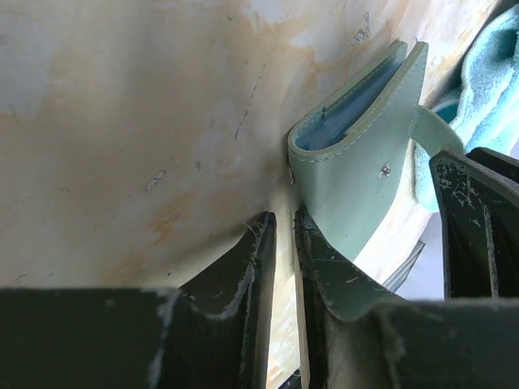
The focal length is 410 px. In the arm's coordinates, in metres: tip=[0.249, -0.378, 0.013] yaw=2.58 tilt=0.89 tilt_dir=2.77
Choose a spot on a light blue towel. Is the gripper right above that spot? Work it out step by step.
Light blue towel: pixel (514, 56)
Spot straight below the gripper: (270, 212)
Offset right in the image ~ 0.241 m
Offset up in the image ~ -0.019 m (measured in the arm's xy plane; from this camera angle, the point appears above the landing spot)
Image right, in the arm's axes = (cos(yaw), sin(yaw)) = (cos(2.58), sin(2.58)) = (-0.846, 0.533)
Image up, in the arm's axes = (-sin(yaw), cos(yaw)) = (-0.533, -0.846)
Move = offset right * image right + offset up * image up = 0.241 * (-0.846, 0.533) + (-0.019) * (-0.533, -0.846) = (-0.194, 0.145) m
Target = tip + move = (0.249, -0.378) + (-0.194, 0.145) = (0.055, -0.233) m
Distance to move = sqrt((-0.194)**2 + 0.145**2) = 0.242 m
Lined up (within 0.02 m)? 0.242 >= 0.02, so no
